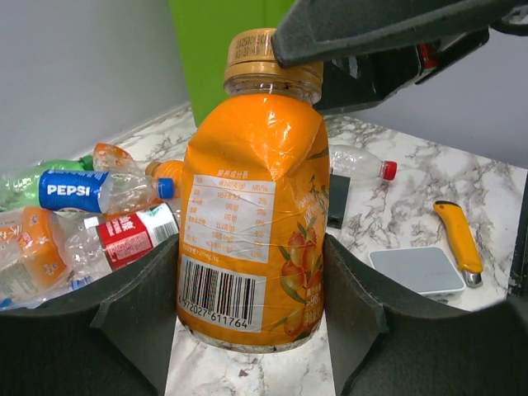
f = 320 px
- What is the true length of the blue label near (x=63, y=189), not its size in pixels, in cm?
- 7.6cm
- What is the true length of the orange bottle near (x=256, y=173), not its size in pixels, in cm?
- 11.0cm
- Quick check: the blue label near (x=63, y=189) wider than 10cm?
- no
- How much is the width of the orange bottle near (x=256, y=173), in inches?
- 2.2in
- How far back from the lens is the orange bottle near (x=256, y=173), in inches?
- 4.2in
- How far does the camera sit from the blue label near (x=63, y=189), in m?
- 0.421m
